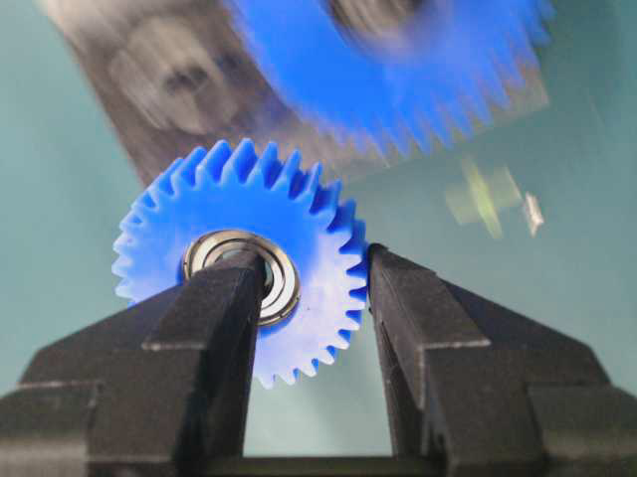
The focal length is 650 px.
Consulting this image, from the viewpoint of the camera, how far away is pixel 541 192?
9.77 inches

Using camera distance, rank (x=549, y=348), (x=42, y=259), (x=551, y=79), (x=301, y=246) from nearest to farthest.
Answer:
(x=549, y=348), (x=301, y=246), (x=551, y=79), (x=42, y=259)

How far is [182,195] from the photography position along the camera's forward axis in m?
0.16

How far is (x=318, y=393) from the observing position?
29.9cm

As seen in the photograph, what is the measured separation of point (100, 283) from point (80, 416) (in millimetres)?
227

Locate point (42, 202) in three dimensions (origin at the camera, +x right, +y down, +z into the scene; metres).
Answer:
(-0.118, -0.020, 0.281)

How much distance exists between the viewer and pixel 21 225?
286 millimetres

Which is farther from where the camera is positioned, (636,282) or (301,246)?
(636,282)

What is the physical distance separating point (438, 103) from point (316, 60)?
36mm

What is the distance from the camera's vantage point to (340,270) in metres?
0.16

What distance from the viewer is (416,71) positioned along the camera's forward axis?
17.5 centimetres

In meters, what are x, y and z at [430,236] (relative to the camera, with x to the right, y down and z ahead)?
(0.047, -0.005, 0.261)

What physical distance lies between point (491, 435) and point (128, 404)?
0.04m

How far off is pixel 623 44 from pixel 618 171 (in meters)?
0.05

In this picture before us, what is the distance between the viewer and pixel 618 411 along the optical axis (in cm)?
7.6

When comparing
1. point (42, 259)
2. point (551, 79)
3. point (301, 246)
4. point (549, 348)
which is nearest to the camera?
point (549, 348)

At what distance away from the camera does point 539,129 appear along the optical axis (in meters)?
0.24

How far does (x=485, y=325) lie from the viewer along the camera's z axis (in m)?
0.10

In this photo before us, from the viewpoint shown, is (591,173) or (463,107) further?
(591,173)

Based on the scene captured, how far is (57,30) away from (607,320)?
0.813 feet

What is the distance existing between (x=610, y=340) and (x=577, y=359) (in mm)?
202

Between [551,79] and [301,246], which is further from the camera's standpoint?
[551,79]

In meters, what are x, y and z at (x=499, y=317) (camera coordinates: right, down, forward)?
(0.029, 0.011, 0.101)
